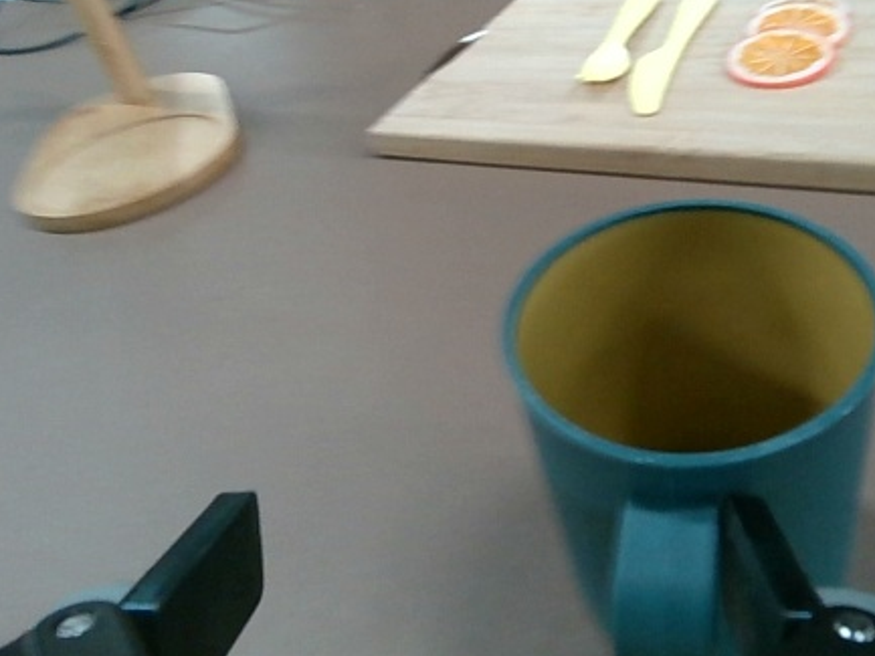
[request] What side-to-side motion aligns the claw with the cup near x=776, y=489 (mm)? No need to be exact.
[reply] Right 55 mm.
[request] up or down in the cam view to aim at the cup near x=776, y=489
[reply] Up.
